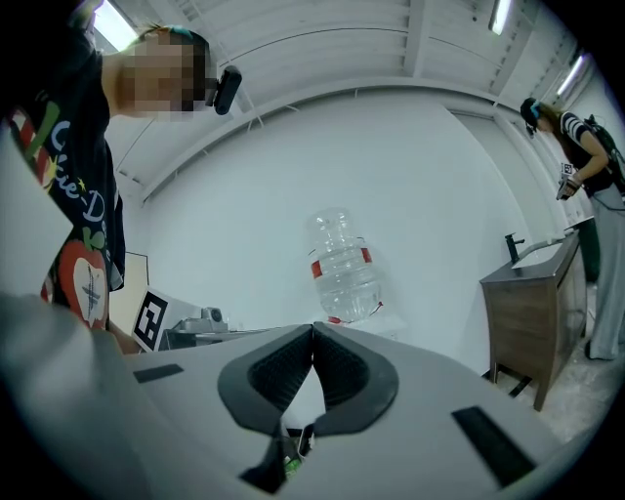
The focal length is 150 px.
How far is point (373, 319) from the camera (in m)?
0.470
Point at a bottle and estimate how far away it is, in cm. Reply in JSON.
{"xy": [344, 271], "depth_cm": 50.9}
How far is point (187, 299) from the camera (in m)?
0.967
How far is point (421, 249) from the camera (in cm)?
73.0
